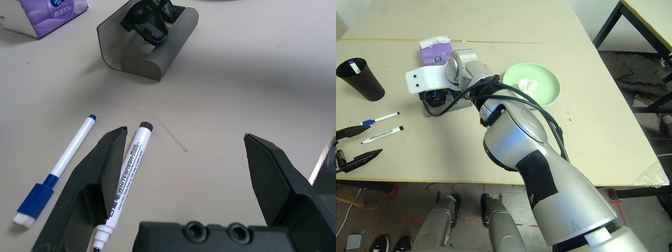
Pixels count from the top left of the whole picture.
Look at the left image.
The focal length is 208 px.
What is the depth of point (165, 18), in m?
0.31
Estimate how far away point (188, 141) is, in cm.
21.9
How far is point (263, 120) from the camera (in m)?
0.23
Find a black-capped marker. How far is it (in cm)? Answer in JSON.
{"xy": [126, 183], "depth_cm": 18.5}
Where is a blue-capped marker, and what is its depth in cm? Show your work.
Location: (63, 160)
Edge pixels: (20, 224), (96, 117)
Size in the image = √((96 - 20)² + (224 - 117)²) = 131 px
Physical size ≈ 12.0 cm
Depth = focal length · physical size / size in the image = 208 · 12.0 / 131 = 19.1 cm
